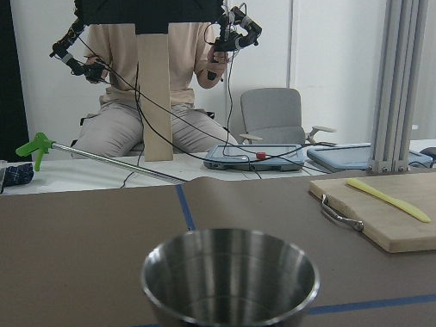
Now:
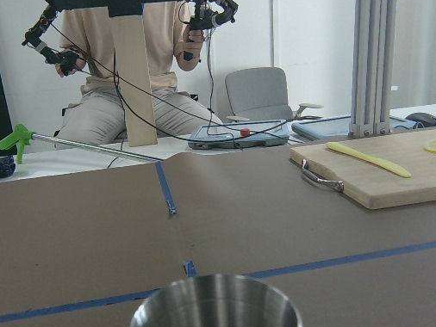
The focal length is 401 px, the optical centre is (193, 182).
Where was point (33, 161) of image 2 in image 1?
[50, 169]
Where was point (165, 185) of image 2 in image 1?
[187, 210]
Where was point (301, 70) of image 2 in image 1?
[316, 93]
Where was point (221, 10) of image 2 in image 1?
[245, 33]
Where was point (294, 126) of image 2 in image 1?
[309, 152]
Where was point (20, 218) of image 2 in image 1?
[46, 234]
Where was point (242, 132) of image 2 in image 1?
[258, 155]
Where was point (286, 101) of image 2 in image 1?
[299, 122]
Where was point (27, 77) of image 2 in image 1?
[46, 83]
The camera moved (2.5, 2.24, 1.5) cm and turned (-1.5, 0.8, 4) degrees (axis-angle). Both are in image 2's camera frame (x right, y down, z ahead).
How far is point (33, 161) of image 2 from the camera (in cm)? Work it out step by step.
Match in image 1: (50, 169)
Lens distortion: small
Without the rotation = (50, 169) rotated by (1.5, -0.8, -4) degrees = (43, 169)
Shift in x = 43 - 33 = 10 px
Pixels from centre = 43 - 193 = -150 px
Depth = (focal length * move right - pixels from centre * move ahead) / shift = (401 * 2.5 - (-150) * 1.5) / 10 = (1002.5 - (-225)) / 10 = 1227.5 / 10 = 122.8 cm
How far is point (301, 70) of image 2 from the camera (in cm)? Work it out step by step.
Match in image 1: (316, 93)
Lens distortion: small
Without the rotation = (316, 93) rotated by (1.5, -0.8, -4) degrees = (304, 74)
Shift in y = 74 - 70 = 4 px, too small to triangulate
Depth by eye ~ 273.0 cm
